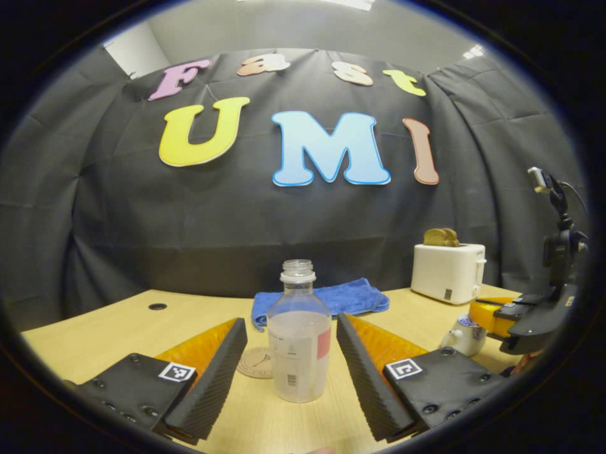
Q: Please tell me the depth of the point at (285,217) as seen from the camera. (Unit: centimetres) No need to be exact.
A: 56 cm
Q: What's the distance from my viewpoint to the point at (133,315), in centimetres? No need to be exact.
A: 34 cm
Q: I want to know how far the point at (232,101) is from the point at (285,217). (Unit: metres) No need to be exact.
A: 0.50 m
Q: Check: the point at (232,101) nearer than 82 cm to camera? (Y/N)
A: Y
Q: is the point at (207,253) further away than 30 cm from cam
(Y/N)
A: Y
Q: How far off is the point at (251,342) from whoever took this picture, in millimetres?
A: 334 mm
